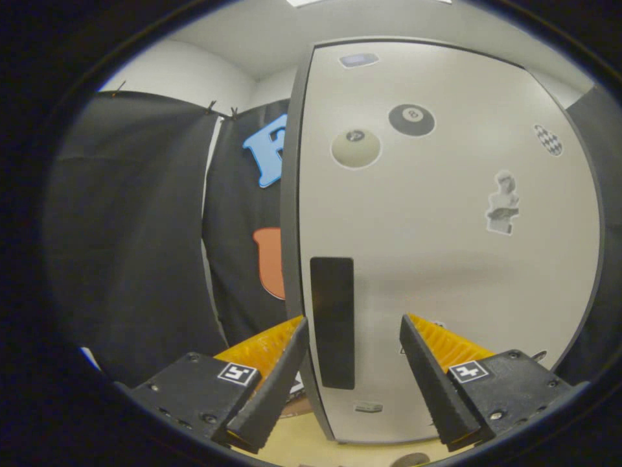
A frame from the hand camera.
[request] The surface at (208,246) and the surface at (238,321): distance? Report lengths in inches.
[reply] 19.6 in
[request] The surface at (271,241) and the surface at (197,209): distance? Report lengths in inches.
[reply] 20.0 in
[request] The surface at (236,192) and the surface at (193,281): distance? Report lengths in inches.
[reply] 23.1 in
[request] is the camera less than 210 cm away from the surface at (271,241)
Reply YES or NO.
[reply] YES
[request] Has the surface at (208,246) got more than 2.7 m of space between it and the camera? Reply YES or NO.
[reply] NO
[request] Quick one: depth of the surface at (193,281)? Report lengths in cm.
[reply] 96.9 cm
